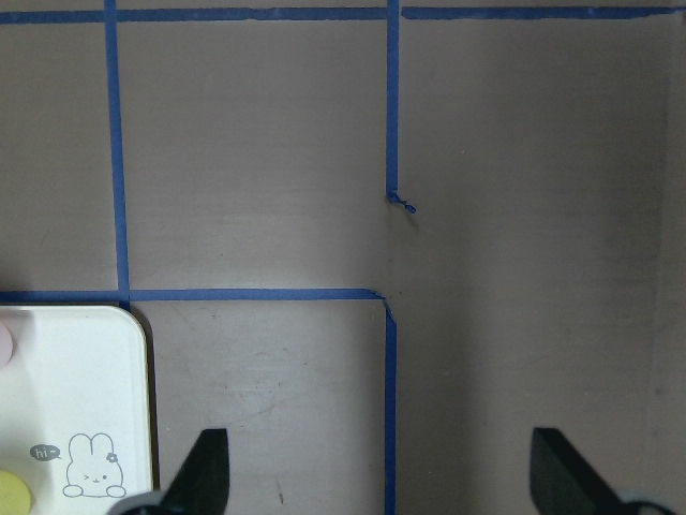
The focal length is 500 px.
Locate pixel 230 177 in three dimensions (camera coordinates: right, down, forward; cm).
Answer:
(-10.0, -7.2, 43.4)

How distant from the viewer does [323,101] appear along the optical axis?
427 mm

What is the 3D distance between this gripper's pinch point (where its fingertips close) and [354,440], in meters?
0.32

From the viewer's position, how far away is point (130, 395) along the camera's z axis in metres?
0.45

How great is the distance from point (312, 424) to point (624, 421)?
0.29 meters

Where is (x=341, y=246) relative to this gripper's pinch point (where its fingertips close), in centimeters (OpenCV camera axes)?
(-1.6, -6.9, 28.0)

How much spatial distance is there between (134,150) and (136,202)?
4.4 centimetres

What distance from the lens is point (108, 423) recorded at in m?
0.46

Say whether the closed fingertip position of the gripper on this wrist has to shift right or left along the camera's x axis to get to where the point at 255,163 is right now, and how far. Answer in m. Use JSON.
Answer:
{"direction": "left", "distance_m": 0.091}

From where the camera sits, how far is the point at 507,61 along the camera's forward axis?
423 mm

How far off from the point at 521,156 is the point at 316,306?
222 mm

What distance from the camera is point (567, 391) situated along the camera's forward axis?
1.489ft

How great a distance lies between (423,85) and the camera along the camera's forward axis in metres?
0.42

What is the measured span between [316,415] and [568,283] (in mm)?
257

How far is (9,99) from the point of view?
0.43 metres

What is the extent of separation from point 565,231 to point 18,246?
0.48 meters

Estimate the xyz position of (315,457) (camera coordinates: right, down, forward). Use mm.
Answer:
(-28, 184, 461)

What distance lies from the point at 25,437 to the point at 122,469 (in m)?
0.10

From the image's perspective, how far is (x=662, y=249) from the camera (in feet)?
1.44

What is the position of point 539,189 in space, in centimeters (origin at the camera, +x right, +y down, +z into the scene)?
(17.0, -6.1, 43.5)

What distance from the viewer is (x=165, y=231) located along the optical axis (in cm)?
43.9

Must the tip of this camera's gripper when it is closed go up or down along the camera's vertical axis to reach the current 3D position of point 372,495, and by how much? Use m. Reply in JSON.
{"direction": "down", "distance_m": 0.163}

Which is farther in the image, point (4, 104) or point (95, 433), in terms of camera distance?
point (95, 433)
